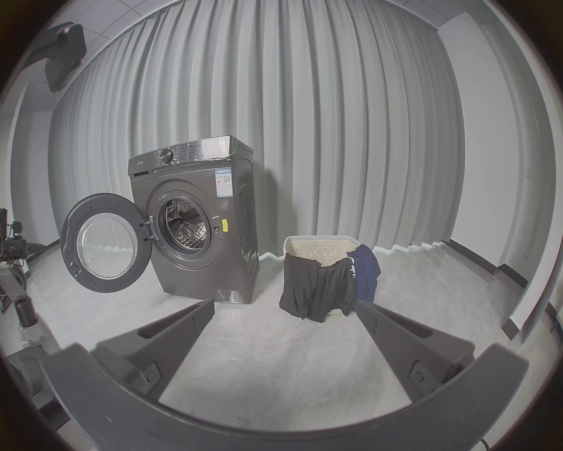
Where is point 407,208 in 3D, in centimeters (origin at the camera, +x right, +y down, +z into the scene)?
(117.2, -16.0, 117.5)

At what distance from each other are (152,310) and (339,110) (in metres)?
1.801

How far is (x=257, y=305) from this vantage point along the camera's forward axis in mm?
788

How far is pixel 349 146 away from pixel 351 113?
264 millimetres

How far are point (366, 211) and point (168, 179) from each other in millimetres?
1367

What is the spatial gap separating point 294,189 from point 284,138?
0.383 metres

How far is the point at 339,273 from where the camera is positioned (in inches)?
22.93

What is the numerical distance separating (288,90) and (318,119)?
0.313m

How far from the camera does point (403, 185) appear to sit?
3.492 feet

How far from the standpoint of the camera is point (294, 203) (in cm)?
119.4

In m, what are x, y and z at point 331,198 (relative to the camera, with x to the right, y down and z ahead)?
(0.373, -0.200, 1.114)

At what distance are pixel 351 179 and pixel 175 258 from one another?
4.189ft

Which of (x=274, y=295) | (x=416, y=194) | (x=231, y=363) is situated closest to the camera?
(x=231, y=363)

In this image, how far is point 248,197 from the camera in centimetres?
80.5

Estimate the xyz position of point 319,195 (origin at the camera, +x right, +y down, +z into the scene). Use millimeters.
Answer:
(293, -233, 1167)

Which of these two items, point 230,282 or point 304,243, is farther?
point 304,243

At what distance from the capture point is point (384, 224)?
1.238m

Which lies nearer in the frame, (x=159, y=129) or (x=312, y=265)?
(x=312, y=265)

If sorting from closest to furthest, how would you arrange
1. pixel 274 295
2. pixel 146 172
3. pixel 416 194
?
pixel 146 172 < pixel 274 295 < pixel 416 194

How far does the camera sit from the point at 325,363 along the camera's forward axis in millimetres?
468

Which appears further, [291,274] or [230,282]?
[230,282]

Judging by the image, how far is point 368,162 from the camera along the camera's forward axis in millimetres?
1074

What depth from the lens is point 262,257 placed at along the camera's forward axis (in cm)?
127.2
